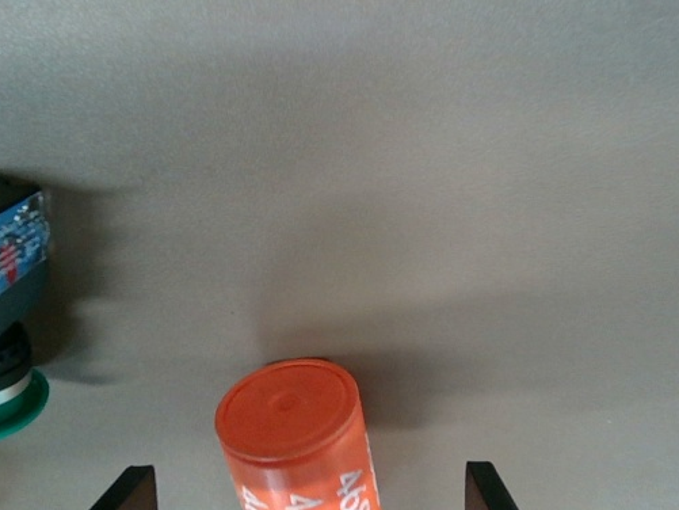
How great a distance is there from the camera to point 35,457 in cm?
20.8

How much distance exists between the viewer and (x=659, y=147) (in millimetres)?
146

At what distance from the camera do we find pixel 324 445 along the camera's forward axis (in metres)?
0.151

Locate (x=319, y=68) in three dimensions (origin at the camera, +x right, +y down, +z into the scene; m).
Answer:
(-0.005, -0.049, 0.141)

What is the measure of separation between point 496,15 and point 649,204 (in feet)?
0.234

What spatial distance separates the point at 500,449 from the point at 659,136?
122 millimetres

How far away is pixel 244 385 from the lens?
0.175 metres

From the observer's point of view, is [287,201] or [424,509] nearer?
[287,201]

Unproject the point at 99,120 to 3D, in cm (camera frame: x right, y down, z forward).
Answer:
(-6.8, -3.8, 15.0)

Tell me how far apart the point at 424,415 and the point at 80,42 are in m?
0.160

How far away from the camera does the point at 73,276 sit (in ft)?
0.566

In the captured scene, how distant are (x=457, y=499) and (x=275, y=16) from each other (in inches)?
7.37

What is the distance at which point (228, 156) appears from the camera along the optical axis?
0.501ft

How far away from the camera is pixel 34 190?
0.157 metres

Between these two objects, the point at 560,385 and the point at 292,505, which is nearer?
the point at 292,505

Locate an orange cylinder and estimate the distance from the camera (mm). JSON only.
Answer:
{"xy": [302, 482], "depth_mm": 151}

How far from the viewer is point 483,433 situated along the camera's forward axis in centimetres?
19.3
